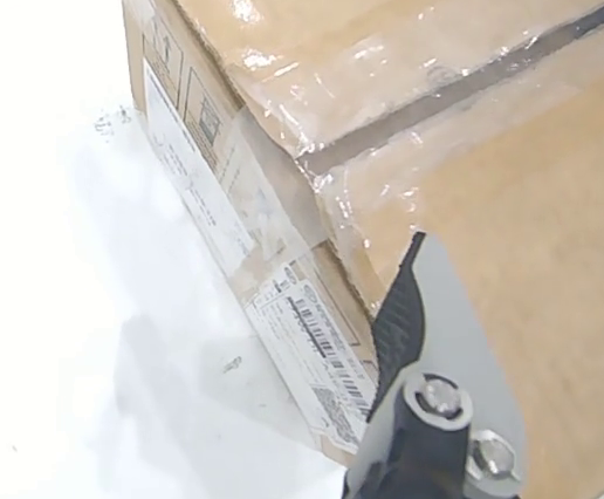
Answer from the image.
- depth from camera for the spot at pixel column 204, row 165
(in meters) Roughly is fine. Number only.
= 0.25
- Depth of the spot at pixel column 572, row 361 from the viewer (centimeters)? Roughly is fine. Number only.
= 19
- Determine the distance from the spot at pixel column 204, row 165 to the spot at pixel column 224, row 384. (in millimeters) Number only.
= 138
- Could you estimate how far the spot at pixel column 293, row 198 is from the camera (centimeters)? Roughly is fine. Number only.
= 18
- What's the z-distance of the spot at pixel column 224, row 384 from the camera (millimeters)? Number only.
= 327
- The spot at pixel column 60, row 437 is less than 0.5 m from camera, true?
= yes
